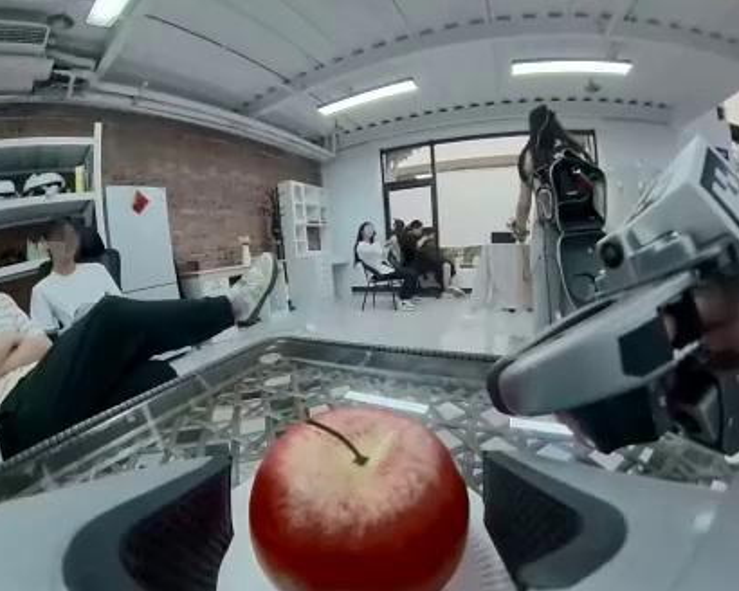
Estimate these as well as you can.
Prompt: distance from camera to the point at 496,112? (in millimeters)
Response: About 3498 mm.

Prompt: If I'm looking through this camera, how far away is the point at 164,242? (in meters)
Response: About 1.947 m.

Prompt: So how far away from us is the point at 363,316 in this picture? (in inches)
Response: About 128.4 in.

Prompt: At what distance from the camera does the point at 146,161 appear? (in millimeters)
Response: About 2182 mm.

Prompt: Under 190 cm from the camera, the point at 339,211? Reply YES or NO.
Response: NO.

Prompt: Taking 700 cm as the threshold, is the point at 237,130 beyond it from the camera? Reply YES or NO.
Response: NO.

